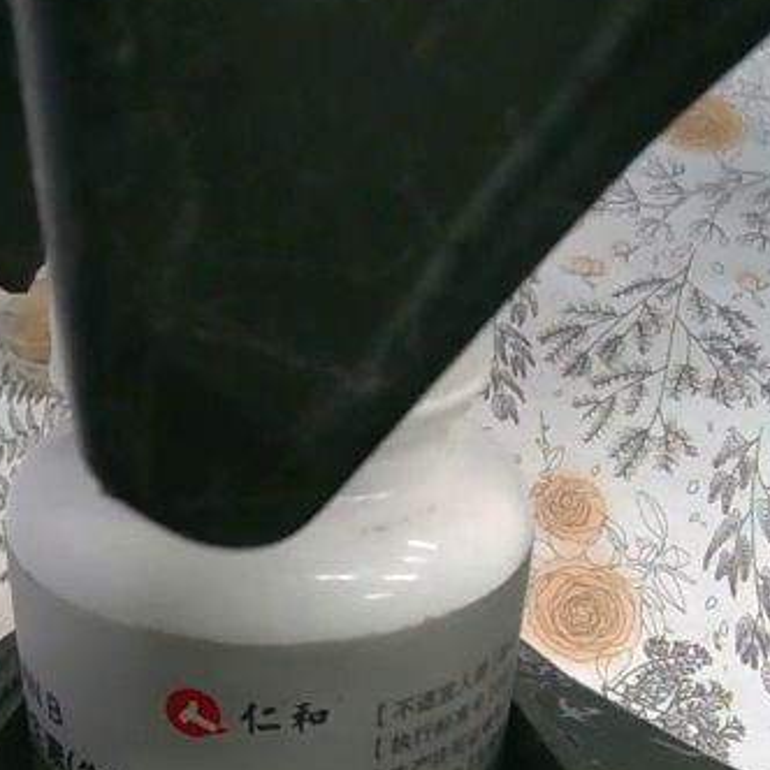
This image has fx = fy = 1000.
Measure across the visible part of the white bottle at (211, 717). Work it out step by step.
True span ≈ 4.5 cm
Edges: (36, 741), (512, 677)
Apparent span = √((512 - 36)² + (741 - 677)²) = 480 px
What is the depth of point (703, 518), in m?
0.376
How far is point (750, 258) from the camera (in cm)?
43.2
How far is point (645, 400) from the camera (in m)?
0.402
